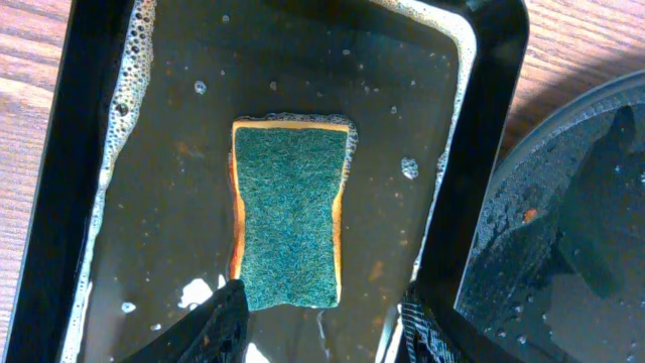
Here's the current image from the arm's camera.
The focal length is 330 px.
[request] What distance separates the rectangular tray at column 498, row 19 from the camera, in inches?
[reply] 6.3 inches
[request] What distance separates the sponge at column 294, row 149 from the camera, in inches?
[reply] 5.8 inches
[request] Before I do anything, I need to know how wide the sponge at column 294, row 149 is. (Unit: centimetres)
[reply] 4.9 centimetres
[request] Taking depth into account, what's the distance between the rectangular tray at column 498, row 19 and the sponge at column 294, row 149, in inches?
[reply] 4.7 inches
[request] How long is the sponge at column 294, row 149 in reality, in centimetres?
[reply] 9.5 centimetres
